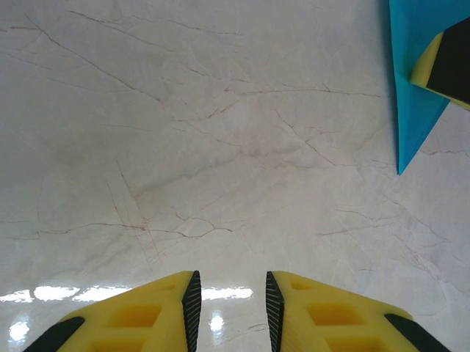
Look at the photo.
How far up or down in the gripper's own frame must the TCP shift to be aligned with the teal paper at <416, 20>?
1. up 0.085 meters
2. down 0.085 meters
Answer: 1
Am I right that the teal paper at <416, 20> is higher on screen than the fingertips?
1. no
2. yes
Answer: 2
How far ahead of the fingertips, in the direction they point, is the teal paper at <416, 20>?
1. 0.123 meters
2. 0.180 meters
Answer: 2
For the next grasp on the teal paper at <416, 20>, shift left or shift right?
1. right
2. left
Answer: 1
